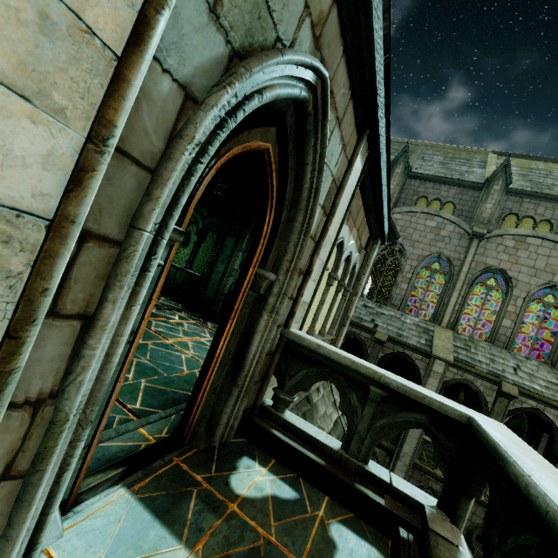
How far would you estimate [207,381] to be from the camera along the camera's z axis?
2.62m

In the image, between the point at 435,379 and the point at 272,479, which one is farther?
the point at 435,379

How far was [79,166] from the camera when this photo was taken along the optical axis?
91 centimetres

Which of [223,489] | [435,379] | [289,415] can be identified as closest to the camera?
[223,489]

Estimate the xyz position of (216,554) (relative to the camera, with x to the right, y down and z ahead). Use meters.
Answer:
(-0.39, 1.74, 1.76)

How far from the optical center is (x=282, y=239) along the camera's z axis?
2.87m

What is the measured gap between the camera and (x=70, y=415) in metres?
1.19

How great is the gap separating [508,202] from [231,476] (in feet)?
83.7

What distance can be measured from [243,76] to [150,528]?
2.70 metres

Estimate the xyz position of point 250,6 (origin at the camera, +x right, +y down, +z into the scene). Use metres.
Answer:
(-0.14, -1.33, 1.36)

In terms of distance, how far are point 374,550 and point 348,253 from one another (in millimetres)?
4219

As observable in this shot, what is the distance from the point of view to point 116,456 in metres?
2.20

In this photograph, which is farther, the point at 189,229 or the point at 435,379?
the point at 189,229

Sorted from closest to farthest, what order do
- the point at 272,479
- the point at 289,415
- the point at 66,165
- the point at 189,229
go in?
the point at 66,165
the point at 272,479
the point at 289,415
the point at 189,229

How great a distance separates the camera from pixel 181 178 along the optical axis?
1.40 meters

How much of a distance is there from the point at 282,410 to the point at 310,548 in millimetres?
1312

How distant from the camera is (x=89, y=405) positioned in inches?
53.2

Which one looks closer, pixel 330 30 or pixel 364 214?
pixel 330 30

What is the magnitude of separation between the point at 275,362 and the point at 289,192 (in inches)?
76.1

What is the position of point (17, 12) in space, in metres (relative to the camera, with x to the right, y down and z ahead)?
(-0.66, -0.67, 0.70)

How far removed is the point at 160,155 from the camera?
4.01 feet

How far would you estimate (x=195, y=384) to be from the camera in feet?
8.75

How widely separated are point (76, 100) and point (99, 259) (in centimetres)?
55
